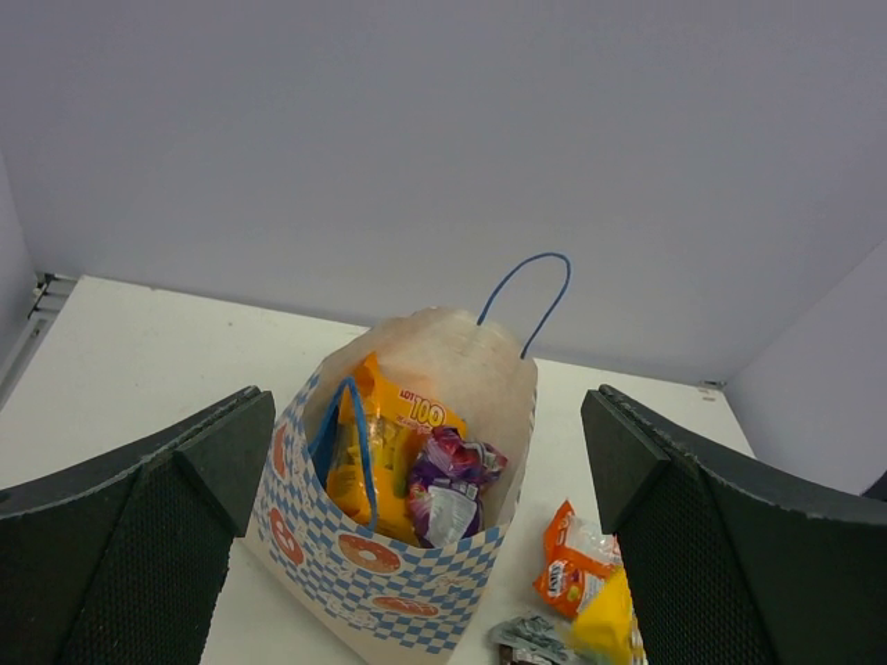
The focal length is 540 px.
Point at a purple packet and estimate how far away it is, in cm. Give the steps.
Pixel: (453, 470)
Edge pixels: (410, 476), (481, 503)
Span in pixels = sqrt((481 - 410)**2 + (503 - 476)**2) = 76 px
True span ~ 7.4 cm
Distance from the camera = focal length * true span / span in pixels = 540 * 7.4 / 76 = 52.6 cm
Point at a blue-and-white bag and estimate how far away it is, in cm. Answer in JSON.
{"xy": [398, 601], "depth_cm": 40.4}
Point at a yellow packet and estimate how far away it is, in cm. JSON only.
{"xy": [398, 414], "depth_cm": 54.6}
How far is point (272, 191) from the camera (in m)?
0.672
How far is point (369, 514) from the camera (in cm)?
48.4
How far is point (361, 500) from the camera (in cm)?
49.0
